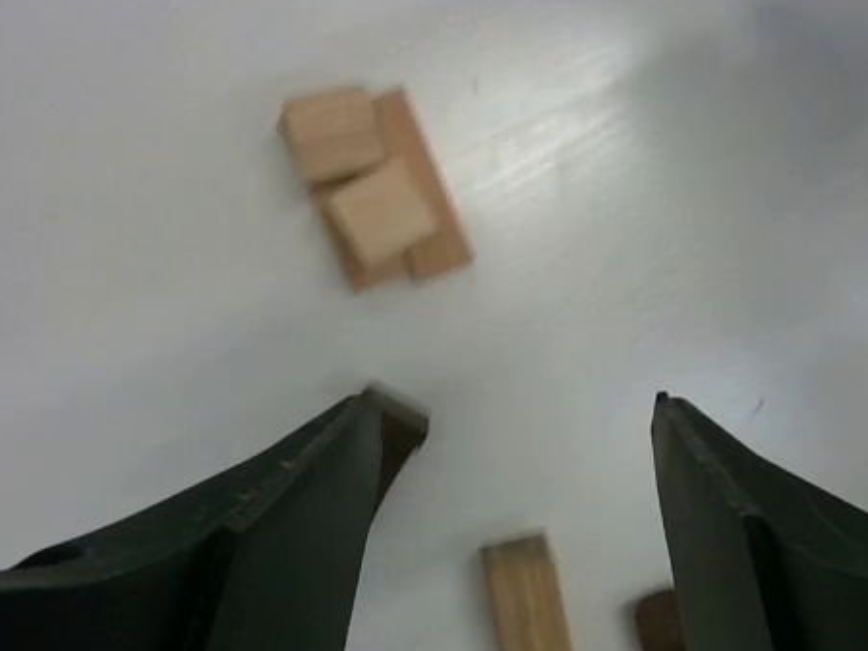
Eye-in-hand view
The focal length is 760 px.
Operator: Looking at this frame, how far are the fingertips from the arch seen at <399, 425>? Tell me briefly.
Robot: My estimate: 0.169 m.
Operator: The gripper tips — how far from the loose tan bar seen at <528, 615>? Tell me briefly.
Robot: 0.193 m, roughly.
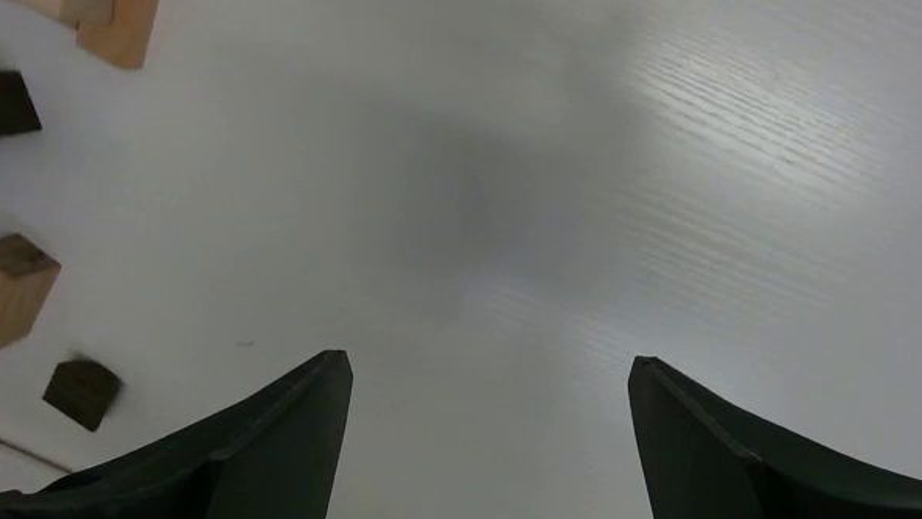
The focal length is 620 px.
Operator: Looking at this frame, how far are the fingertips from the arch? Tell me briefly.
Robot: My estimate: 0.296 m.
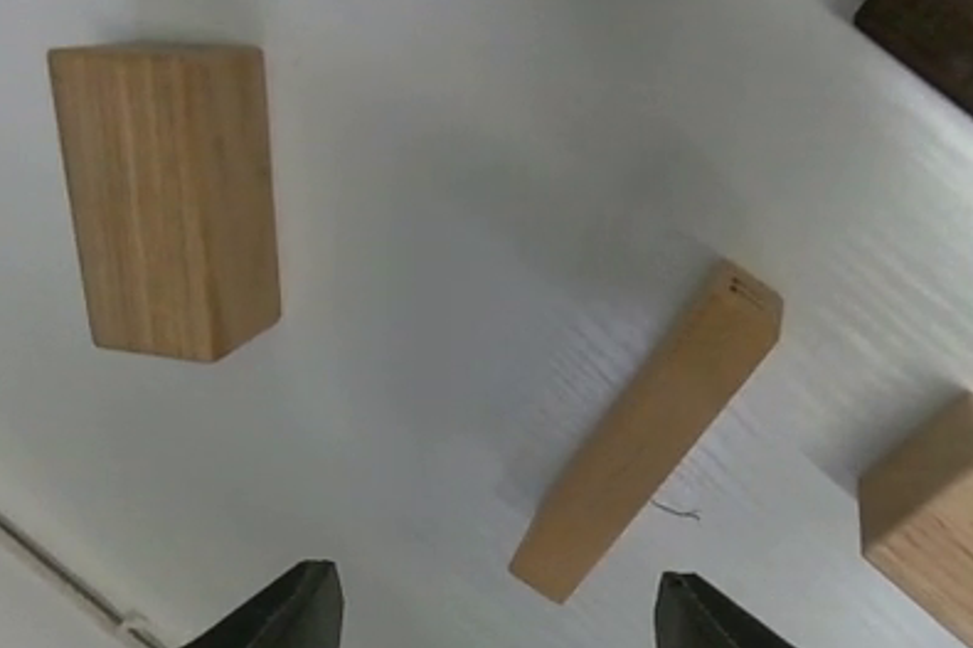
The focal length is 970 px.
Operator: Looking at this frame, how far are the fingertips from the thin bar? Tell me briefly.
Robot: My estimate: 0.050 m.
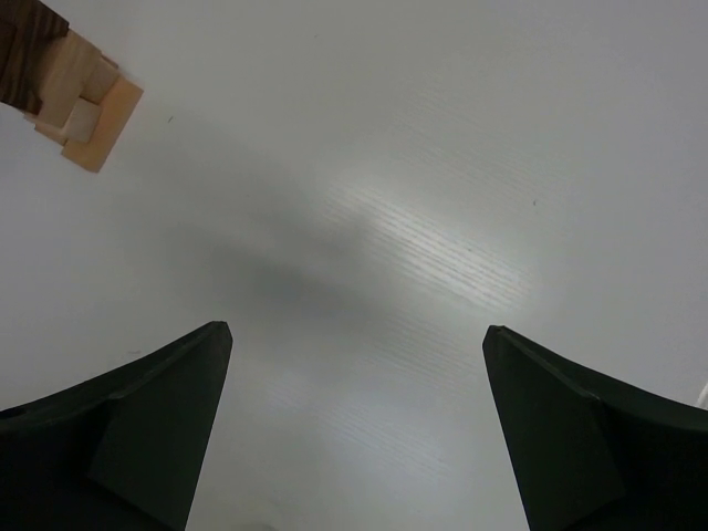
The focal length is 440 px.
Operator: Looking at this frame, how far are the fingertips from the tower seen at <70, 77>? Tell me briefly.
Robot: My estimate: 0.265 m.
